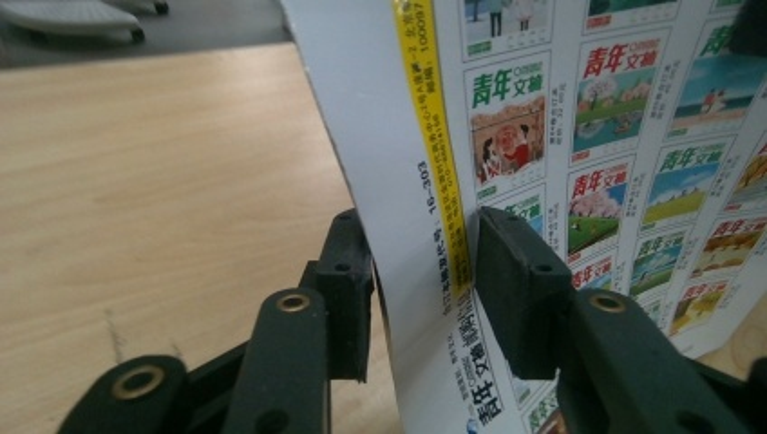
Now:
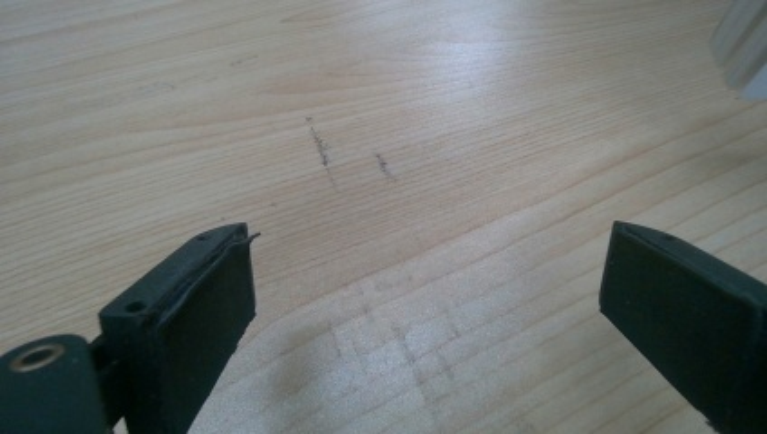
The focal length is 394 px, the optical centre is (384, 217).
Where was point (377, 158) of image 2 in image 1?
[173, 348]
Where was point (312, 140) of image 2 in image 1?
[108, 335]
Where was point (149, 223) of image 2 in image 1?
out of view
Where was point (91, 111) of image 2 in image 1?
out of view
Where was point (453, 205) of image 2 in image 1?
hidden
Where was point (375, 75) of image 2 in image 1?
[184, 257]
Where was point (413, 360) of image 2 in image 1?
out of view
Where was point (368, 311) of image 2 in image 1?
out of view
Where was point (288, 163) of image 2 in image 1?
[77, 366]
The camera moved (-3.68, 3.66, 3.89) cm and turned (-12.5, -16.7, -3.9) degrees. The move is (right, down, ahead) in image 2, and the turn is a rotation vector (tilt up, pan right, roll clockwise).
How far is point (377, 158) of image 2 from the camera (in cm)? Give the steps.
In image 1: (173, 348)
Lens distortion: small
Corrected for the turn = (173, 348) rotated by (12.5, 16.7, 3.9) degrees = (305, 240)
Parallax in y = 240 - 158 = 82 px
Pixels from centre = 240 - 217 = 23 px
Depth = (focal length * move down - pixels from centre * move ahead) / parallax = (394 * 3.66 - 23 * 3.89) / 82 = (1442.04 - 89.47) / 82 = 1352.57 / 82 = 16.5 cm
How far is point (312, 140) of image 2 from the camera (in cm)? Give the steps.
In image 1: (108, 335)
Lens distortion: small
Corrected for the turn = (108, 335) rotated by (12.5, 16.7, 3.9) degrees = (256, 224)
Parallax in y = 224 - 140 = 84 px
Pixels from centre = 224 - 217 = 7 px
Depth = (focal length * move down - pixels from centre * move ahead) / parallax = (394 * 3.66 - 7 * 3.89) / 84 = (1442.04 - 27.23) / 84 = 1414.81 / 84 = 16.8 cm
